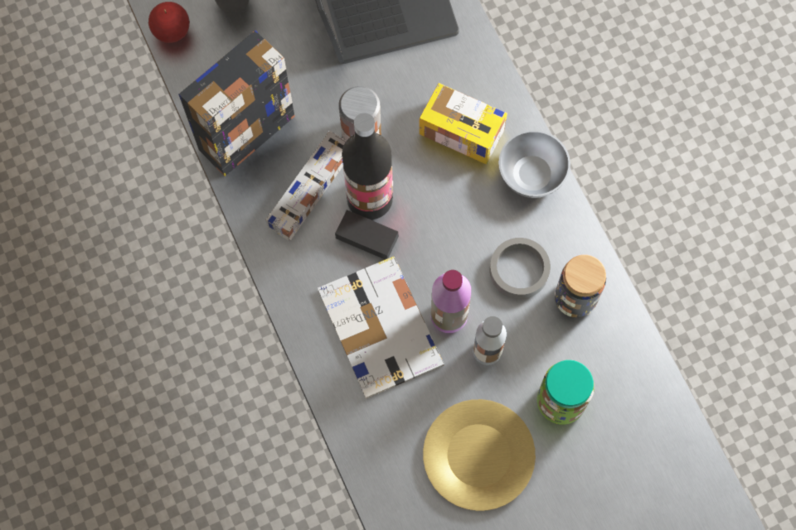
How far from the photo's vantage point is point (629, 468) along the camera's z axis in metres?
2.119

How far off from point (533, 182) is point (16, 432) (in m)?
1.395

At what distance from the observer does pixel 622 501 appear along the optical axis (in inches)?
82.77

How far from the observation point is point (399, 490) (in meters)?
2.110

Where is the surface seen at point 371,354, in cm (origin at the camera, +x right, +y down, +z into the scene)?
(-4.3, 14.2, 216.9)

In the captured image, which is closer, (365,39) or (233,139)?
(233,139)

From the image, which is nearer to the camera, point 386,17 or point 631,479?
point 631,479

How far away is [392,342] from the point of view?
2.175 metres

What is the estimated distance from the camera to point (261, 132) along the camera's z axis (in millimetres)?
2256

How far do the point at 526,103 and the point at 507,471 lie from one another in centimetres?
62.9

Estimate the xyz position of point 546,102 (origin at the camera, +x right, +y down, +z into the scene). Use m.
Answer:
(0.352, -0.388, 3.260)

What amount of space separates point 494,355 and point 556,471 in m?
0.203

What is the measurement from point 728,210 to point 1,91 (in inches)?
68.54

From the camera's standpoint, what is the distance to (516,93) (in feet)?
7.626

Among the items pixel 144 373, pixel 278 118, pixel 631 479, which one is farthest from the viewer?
pixel 144 373

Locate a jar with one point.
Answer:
(565,392)

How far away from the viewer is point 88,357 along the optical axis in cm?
306.8

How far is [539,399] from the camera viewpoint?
2114mm
